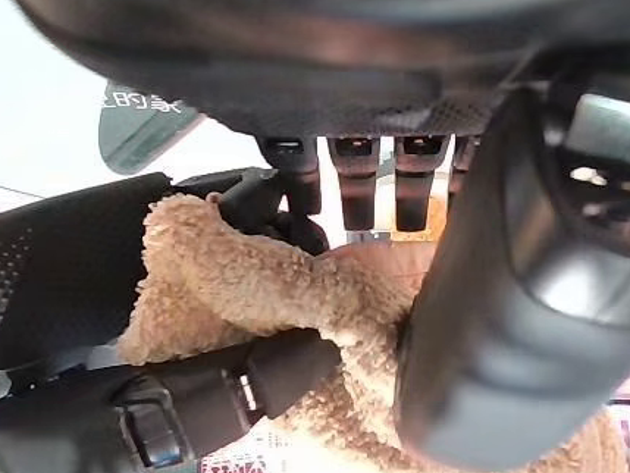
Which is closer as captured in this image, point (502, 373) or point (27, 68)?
point (502, 373)

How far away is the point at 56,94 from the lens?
47.2 centimetres

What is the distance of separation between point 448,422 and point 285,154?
79 mm

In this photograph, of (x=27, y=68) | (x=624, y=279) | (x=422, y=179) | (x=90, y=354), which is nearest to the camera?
(x=624, y=279)

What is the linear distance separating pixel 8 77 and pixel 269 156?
423 mm

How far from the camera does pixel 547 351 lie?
59 millimetres

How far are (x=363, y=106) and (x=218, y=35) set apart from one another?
0.03m

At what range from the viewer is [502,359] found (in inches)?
2.57

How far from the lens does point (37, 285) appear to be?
190 millimetres

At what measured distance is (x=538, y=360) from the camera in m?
0.06

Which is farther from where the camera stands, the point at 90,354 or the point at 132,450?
the point at 90,354

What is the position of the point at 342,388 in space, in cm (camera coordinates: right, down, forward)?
(1.0, 5.5, 15.9)

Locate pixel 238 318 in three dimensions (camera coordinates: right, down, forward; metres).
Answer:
(-0.024, 0.027, 0.150)

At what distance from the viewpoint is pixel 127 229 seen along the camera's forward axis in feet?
0.65

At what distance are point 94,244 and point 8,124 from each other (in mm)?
410

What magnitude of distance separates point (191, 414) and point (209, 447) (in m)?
0.01

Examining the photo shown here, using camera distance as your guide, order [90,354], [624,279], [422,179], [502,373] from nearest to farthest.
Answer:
[624,279], [502,373], [422,179], [90,354]

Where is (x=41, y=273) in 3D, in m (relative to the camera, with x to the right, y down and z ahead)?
(-0.105, 0.015, 0.190)

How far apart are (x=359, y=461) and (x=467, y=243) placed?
0.12 m

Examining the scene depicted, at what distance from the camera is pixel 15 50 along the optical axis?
406 millimetres

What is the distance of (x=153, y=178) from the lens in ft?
0.70

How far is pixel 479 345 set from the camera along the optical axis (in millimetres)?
68

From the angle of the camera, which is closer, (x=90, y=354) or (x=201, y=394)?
(x=201, y=394)
